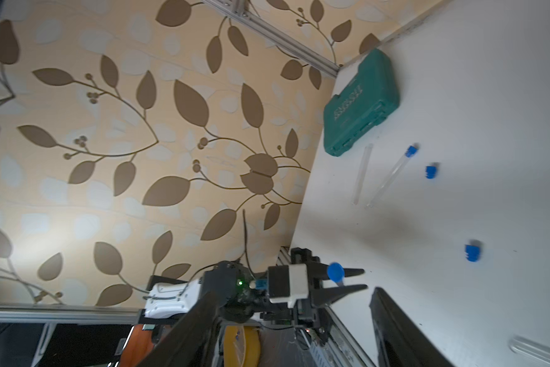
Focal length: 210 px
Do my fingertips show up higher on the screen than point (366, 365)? yes
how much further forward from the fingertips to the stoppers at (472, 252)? 165 millimetres
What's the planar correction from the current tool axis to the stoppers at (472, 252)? right: 260 millimetres, down: 129 millimetres
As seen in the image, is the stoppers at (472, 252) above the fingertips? yes
